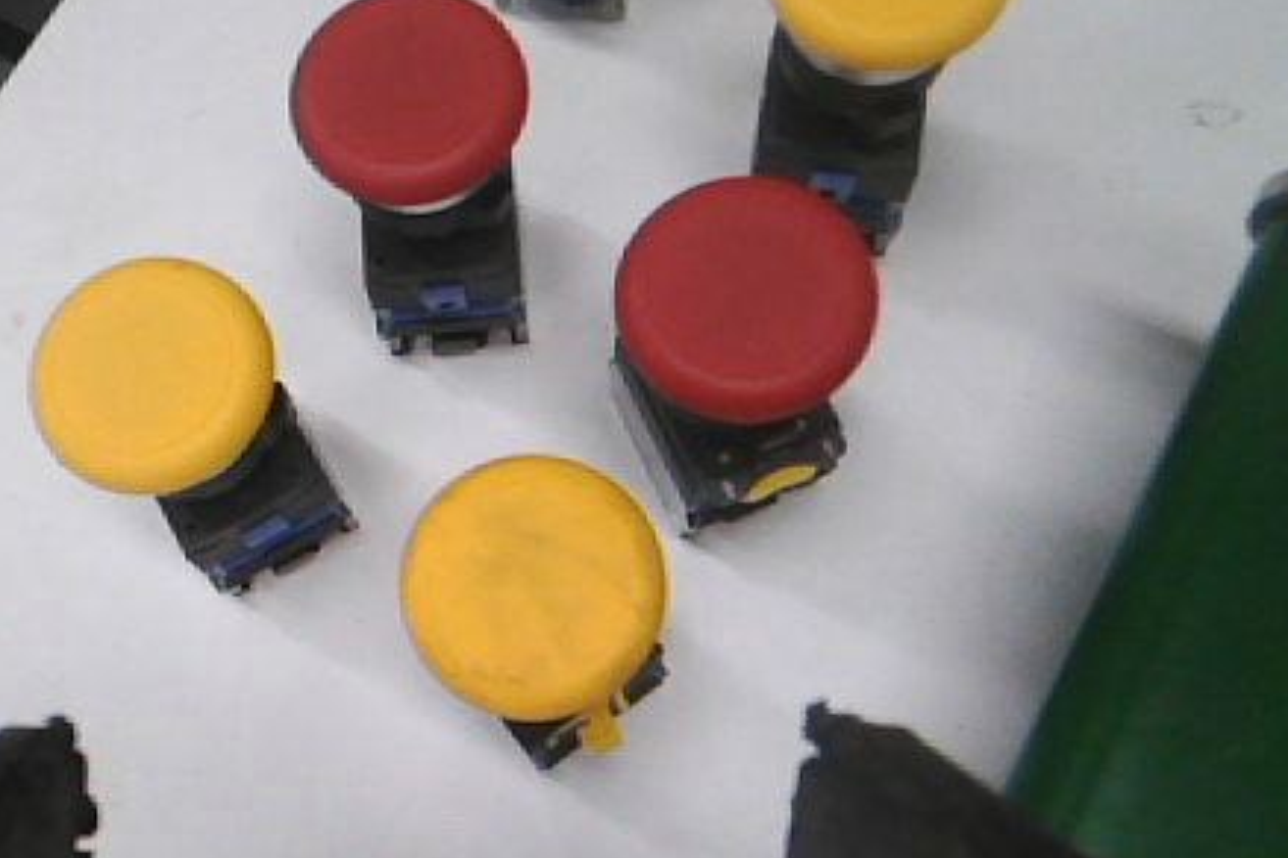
Prompt: To get to the yellow button at column 151, row 383, must the red button at column 413, row 74 move right or left in the picture?
Response: Left.

Prompt: Given a maximum jaw aperture of 20 mm, is the red button at column 413, row 74 narrow enough to be grasped between the jaws? True or false?
Response: False.

Prompt: Is the yellow button at column 151, row 383 narrow enough for a parallel gripper with a 20 mm stroke? True or false?
Response: False.

